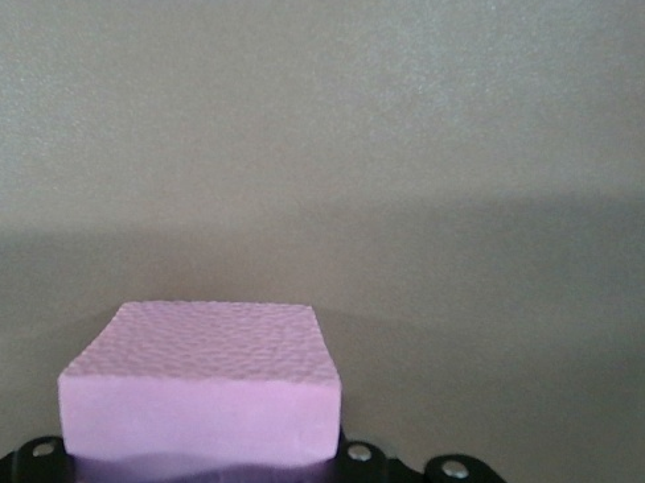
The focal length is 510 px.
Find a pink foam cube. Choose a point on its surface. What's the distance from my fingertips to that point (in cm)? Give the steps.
Where the fingertips would meet: at (215, 420), depth ≈ 16.4 cm
Pink foam cube: at (201, 383), depth ≈ 10.4 cm
Ahead = object depth - fingertip depth = 10.4 - 16.4 = -6.0 cm
Right of the fingertips ≈ 0.1 cm
Down from the fingertips ≈ -3.1 cm
Total distance = √(ahead² + right² + down²) = √((-6.0)² + 0.1² + (-3.1)²) = 6.8 cm
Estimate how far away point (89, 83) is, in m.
0.155
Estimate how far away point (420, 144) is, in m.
0.156
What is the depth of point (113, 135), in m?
0.156
